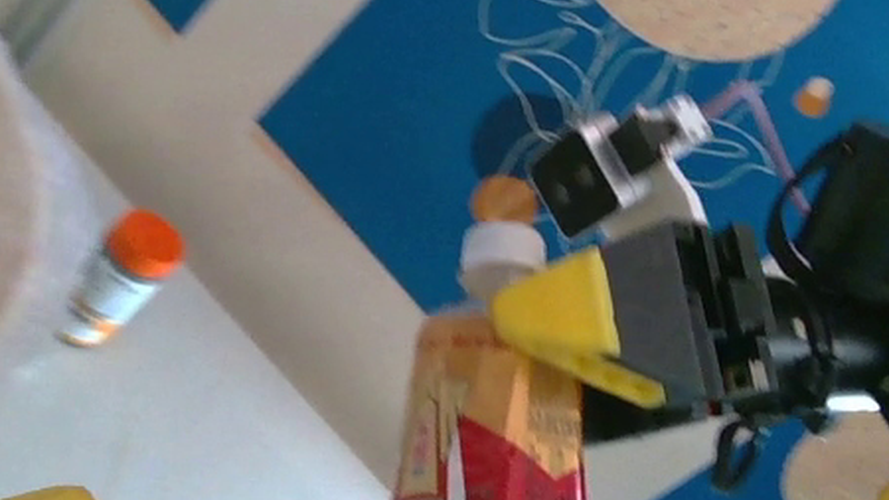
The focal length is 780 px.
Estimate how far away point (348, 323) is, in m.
0.787
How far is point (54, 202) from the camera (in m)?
0.230
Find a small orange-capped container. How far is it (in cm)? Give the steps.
Position in the image: (117, 277)
Edges: (62, 339), (167, 221)
Apparent size = √((167 − 62)² + (339 − 221)²) = 158 px
Actual size ≈ 11.8 cm
Distance from the camera = focal length × actual size / apparent size = 780 × 11.8 / 158 = 58.3 cm
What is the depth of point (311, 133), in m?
0.754
